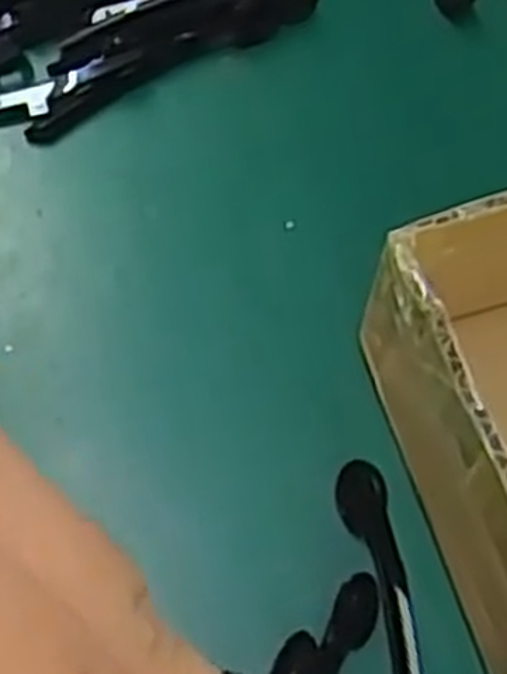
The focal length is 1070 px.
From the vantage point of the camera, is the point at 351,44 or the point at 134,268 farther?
the point at 351,44

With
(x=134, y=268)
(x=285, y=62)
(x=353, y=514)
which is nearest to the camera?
(x=353, y=514)

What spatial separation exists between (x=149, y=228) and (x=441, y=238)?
81mm

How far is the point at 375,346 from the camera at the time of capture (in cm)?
23.9

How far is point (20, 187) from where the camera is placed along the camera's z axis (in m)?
0.27

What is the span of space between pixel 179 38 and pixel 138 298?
7.3 centimetres

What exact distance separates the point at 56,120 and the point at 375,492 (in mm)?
126

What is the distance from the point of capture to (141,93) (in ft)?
0.93

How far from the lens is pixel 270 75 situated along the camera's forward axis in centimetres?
28.7

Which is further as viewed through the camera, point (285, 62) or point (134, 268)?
point (285, 62)

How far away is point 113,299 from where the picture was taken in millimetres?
263

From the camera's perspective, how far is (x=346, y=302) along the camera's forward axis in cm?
27.0

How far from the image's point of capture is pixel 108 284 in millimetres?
263

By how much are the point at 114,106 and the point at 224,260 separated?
0.174 feet

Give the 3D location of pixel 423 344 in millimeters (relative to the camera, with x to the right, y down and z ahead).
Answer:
(33, 2, 211)

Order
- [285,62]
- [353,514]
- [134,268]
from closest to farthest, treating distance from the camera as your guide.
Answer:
[353,514], [134,268], [285,62]

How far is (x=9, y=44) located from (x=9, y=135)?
0.084ft

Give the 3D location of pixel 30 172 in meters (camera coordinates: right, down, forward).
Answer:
(-0.057, -0.042, 0.273)

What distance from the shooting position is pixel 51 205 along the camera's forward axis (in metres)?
0.27

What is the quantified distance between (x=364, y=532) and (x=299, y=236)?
3.06 inches

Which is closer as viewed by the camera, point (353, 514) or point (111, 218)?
point (353, 514)

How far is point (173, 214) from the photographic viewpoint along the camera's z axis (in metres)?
0.27

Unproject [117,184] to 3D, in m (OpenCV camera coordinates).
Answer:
(-0.034, -0.038, 0.270)
